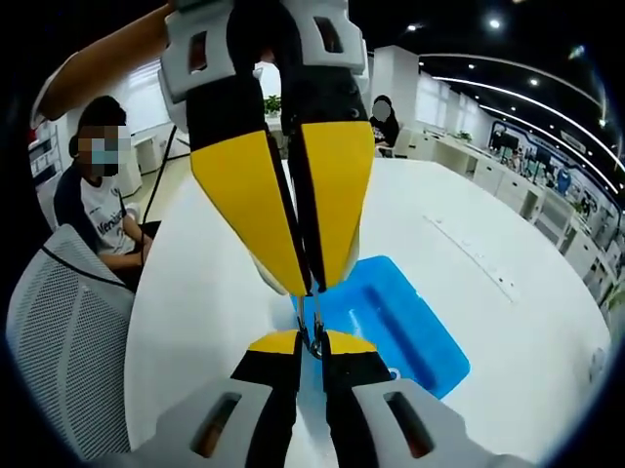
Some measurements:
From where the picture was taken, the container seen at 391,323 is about 21 centimeters away.
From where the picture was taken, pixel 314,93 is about 5 centimeters away.
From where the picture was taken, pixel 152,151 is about 269 centimeters away.
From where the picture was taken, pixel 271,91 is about 268 centimeters away.
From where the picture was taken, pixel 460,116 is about 380 centimeters away.
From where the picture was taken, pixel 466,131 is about 395 centimeters away.
